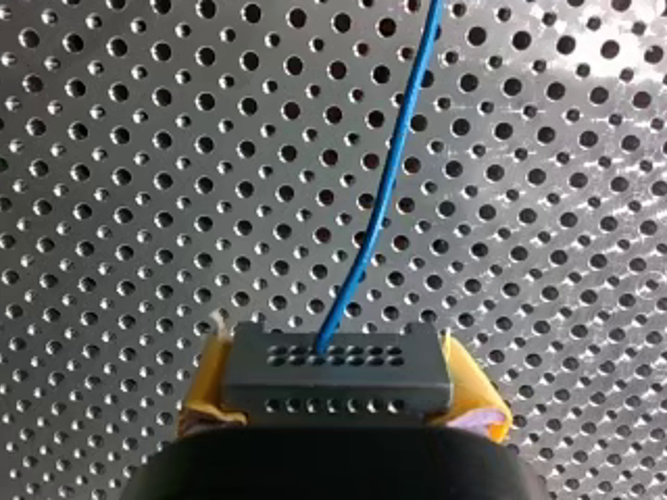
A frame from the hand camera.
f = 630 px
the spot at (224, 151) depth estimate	30.3 cm
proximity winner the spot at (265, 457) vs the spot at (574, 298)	The spot at (265, 457)
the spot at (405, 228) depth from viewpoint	31.6 cm
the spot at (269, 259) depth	32.2 cm
